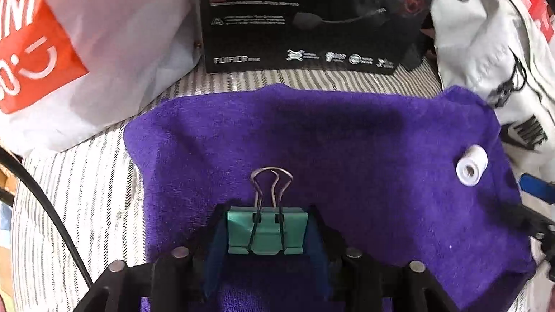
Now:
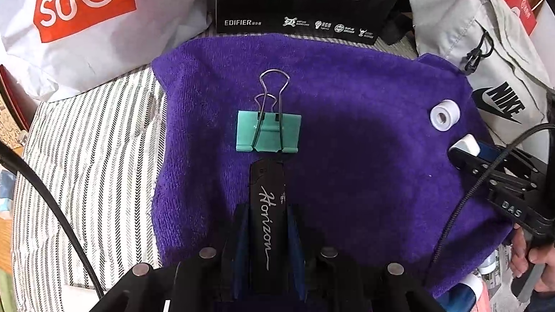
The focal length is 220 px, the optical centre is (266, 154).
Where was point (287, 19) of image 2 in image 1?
[292, 53]
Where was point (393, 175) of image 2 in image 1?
[410, 257]
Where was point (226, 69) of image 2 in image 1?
[213, 141]
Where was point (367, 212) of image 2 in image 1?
hidden
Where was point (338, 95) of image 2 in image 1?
[354, 161]
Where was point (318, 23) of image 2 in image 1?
[329, 55]
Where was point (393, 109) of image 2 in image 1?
[416, 168]
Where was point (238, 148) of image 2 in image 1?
[231, 252]
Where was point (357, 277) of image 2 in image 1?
on the gripper
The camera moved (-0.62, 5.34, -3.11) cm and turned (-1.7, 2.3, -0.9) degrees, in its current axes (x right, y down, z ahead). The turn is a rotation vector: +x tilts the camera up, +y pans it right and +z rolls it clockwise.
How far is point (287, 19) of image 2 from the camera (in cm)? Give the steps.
In image 1: (292, 53)
Lens distortion: too large to triangulate
Depth by eye ~ 21.0 cm
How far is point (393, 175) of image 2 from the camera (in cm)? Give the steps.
In image 1: (410, 257)
Lens distortion: too large to triangulate
Depth by eye ~ 15.4 cm
